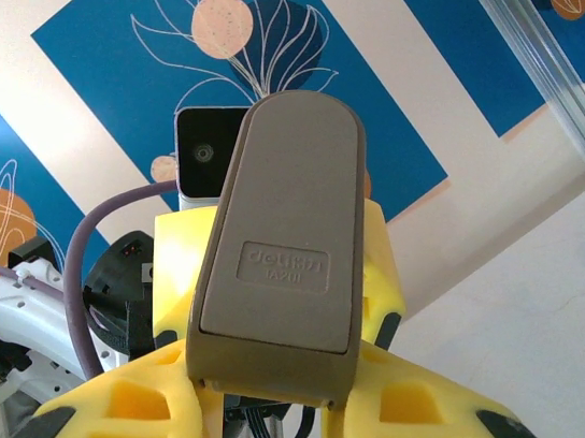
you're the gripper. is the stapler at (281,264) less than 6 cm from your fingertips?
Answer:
yes
